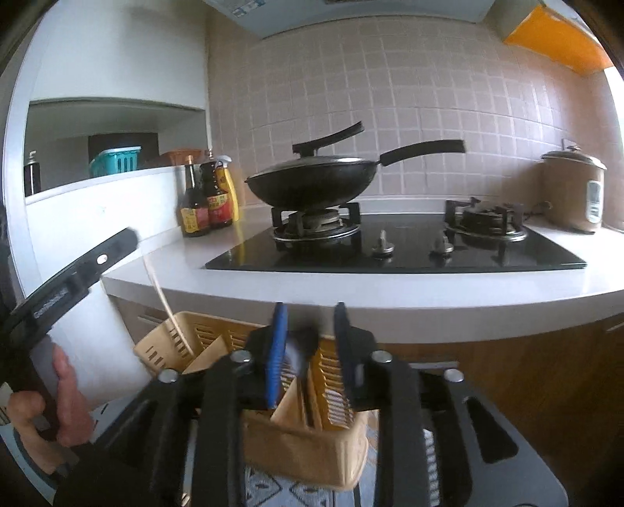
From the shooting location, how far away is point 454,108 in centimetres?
58.4

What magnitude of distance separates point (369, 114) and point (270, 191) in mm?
482

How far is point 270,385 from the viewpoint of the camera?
0.07 m

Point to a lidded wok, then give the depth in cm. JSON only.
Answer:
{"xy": [316, 179], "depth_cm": 42.5}

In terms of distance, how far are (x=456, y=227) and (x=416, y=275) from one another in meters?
0.25

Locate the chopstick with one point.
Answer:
(164, 302)

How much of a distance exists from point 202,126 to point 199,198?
1.249 feet

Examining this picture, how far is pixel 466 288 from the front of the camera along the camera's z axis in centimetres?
25.0

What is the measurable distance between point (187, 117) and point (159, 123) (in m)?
0.13

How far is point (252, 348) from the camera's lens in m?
0.09

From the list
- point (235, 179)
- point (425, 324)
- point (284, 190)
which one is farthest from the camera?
point (235, 179)

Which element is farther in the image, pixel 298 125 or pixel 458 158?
pixel 298 125

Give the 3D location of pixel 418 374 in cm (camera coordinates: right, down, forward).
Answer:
(3.7, 4.1, 6.9)

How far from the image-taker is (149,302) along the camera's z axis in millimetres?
387

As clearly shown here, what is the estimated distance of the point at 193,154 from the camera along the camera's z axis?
803 millimetres

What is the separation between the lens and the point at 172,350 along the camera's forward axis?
18.6 cm

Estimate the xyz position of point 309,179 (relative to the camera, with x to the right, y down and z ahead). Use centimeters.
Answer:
(-0.3, -13.6, 42.5)

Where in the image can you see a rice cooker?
(573, 191)

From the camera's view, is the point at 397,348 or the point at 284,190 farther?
the point at 284,190

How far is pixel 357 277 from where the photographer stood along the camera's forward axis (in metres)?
0.32
